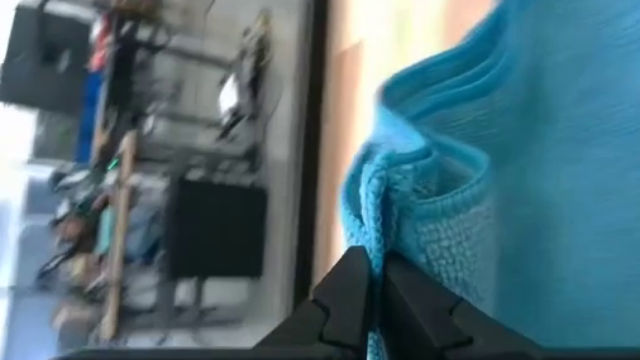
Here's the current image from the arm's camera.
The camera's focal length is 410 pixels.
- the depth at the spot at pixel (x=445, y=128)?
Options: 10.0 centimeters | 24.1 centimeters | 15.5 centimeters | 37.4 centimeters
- 15.5 centimeters
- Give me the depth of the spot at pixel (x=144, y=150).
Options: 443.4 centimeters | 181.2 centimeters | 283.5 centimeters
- 283.5 centimeters
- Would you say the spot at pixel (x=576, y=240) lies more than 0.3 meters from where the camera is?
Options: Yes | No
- No
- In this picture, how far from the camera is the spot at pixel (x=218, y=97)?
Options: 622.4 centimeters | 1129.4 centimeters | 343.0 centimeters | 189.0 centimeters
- 343.0 centimeters
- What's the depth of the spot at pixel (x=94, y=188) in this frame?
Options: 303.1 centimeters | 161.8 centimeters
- 303.1 centimeters
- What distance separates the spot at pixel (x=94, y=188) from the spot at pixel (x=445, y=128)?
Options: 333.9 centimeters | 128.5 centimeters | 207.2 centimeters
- 333.9 centimeters
